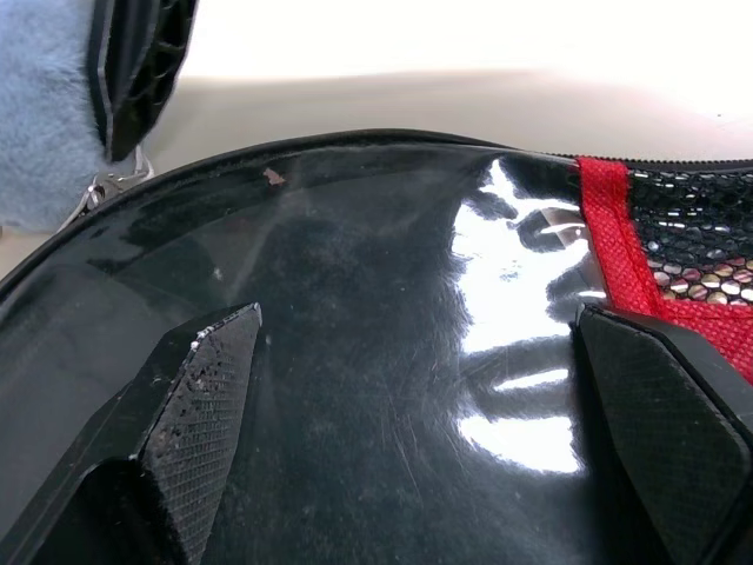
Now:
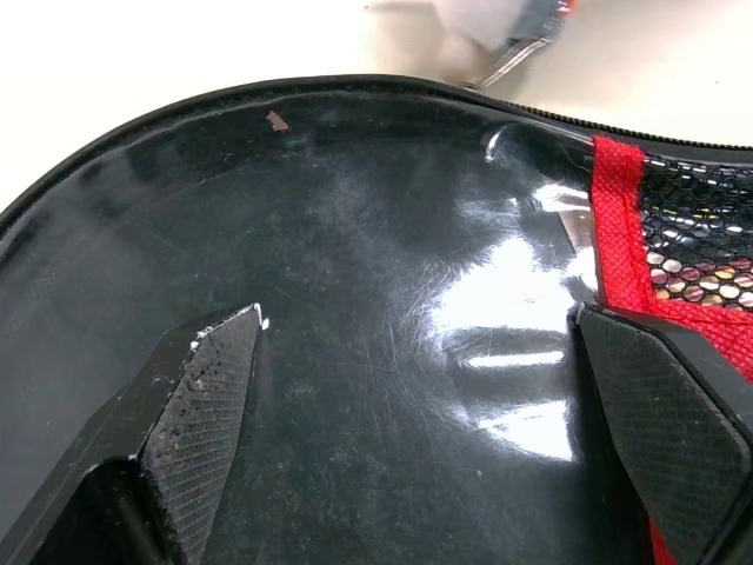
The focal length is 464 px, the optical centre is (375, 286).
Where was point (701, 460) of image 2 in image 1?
on the gripper
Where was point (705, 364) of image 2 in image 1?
on the gripper
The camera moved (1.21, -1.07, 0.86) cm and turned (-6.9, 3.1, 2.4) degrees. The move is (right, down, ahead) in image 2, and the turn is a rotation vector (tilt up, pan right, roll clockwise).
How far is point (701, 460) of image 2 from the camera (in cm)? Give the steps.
Same point in image 1: it moves with the camera, so can't triangulate
Estimated depth ≈ 6.3 cm
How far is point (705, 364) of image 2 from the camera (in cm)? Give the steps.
Same point in image 1: it moves with the camera, so can't triangulate
Estimated depth ≈ 6.6 cm
